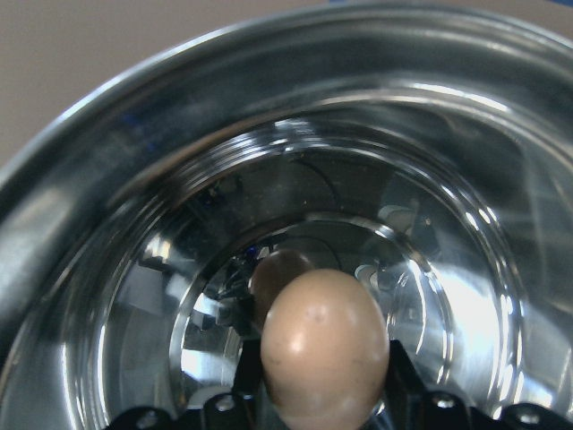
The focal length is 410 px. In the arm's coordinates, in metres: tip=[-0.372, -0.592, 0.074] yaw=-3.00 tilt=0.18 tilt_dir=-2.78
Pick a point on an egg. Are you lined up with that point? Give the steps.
Egg: at (324, 348)
Spot straight below the gripper: (321, 365)
Gap right in the picture ≈ -0.007 m
Gap up in the picture ≈ 0.020 m
Picture right, in the arm's axes = (cos(yaw), sin(yaw)) = (cos(-3.00), sin(-3.00)) = (-0.990, -0.141)
Picture up, in the arm's axes = (-sin(yaw), cos(yaw)) = (0.141, -0.990)
Move = gap right · picture right + gap up · picture up = -0.007 · (-0.990, -0.141) + 0.020 · (0.141, -0.990) = (0.010, -0.019) m
Target = tip + move = (-0.372, -0.592) + (0.010, -0.019) = (-0.362, -0.611) m
Distance to move = √(0.010² + (-0.019)²) = 0.021 m
Lined up (within 0.02 m)? 0.021 ≥ 0.02, so no
